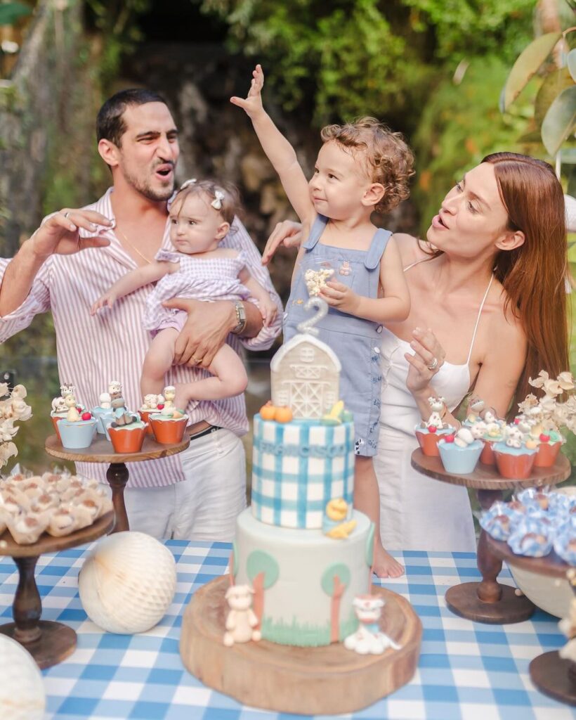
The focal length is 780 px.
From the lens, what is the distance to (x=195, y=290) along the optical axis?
248cm

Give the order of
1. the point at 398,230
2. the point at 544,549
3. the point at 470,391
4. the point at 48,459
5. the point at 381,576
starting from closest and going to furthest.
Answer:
1. the point at 544,549
2. the point at 381,576
3. the point at 470,391
4. the point at 48,459
5. the point at 398,230

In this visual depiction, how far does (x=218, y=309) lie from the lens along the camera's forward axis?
8.00 feet

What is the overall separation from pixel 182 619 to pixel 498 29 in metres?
6.11

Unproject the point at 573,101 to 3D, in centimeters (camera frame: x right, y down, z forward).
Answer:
(89, -81, 245)

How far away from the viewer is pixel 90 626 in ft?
5.71

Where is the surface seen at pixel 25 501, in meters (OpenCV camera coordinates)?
(-0.53, 0.29, 1.59)

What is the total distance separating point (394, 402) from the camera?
2391mm

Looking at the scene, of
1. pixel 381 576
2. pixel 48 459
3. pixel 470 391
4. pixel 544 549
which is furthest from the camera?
pixel 48 459

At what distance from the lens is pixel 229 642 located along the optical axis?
4.93 ft

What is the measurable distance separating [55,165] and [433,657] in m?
6.13

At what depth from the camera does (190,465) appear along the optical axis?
258cm

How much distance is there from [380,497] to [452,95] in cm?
488

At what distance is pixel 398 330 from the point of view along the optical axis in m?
2.37

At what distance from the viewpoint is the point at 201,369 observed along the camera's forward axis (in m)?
2.52

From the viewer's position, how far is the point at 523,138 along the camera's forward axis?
9.89 ft

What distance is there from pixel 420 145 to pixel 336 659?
5.86m

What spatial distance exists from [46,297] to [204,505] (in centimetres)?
87

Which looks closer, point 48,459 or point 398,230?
point 48,459

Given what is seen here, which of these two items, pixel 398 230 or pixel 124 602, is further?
pixel 398 230

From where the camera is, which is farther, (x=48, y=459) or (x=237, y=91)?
(x=237, y=91)

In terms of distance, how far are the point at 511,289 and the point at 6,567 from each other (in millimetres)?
1611

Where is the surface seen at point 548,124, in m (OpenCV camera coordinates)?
(0.82, -0.74, 2.46)
